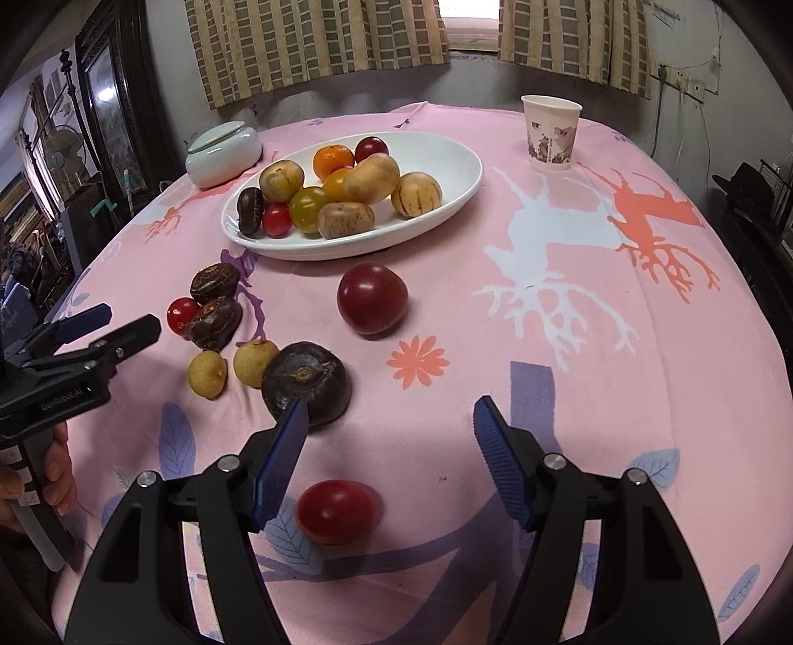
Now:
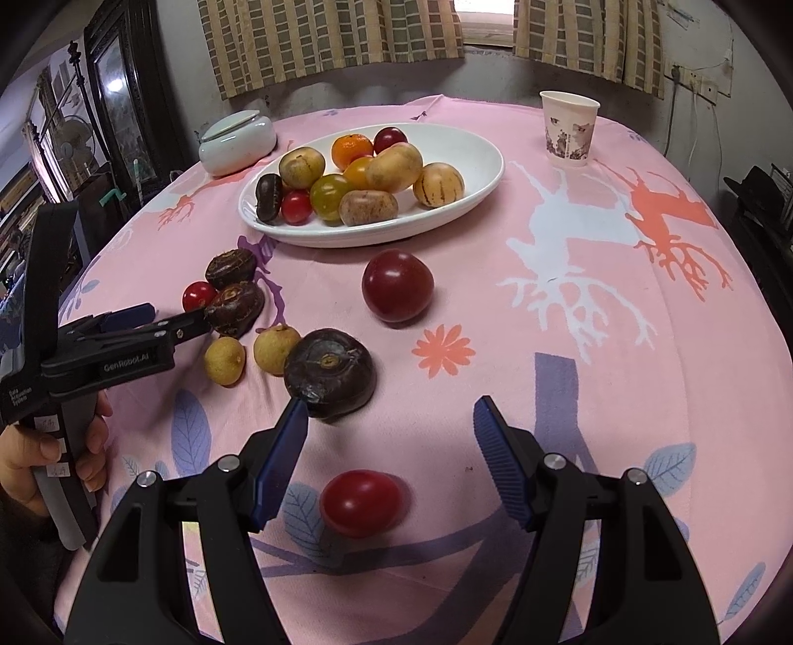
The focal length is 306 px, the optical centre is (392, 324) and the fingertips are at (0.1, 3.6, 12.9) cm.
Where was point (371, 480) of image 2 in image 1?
[344, 490]
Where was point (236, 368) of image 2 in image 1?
[218, 381]
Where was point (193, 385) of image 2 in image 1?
[178, 398]
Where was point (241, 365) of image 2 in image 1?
[222, 378]
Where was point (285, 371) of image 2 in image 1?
[263, 384]
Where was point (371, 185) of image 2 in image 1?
[348, 197]
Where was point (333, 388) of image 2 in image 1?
[307, 400]
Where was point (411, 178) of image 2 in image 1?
[387, 189]
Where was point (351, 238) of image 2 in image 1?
[328, 251]
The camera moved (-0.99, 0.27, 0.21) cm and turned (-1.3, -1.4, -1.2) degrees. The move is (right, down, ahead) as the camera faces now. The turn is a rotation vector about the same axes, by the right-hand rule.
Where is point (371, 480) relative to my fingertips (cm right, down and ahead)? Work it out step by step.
Same point in image 1: (344, 490)
Lens distortion: too large to triangulate
Depth by eye ≈ 10.7 cm
Right of the camera ≈ -0.8 cm
Down from the camera ≈ 6.1 cm
From the fingertips = (right, down, depth) - fingertips = (-0.8, 6.1, 10.7) - (0.1, 3.6, 12.9) = (-0.9, 2.5, -2.2) cm
Between the fingers? maybe
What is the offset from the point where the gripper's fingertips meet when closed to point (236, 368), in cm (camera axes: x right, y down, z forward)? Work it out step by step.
Same point in image 1: (218, 381)
Lens distortion: too large to triangulate
Depth by eye ≈ 15.9 cm
Right of the camera ≈ -9.0 cm
Down from the camera ≈ 2.6 cm
From the fingertips = (right, down, depth) - fingertips = (-9.0, 2.6, 15.9) - (0.1, 3.6, 12.9) = (-9.1, -1.0, 3.0) cm
Between the fingers? no
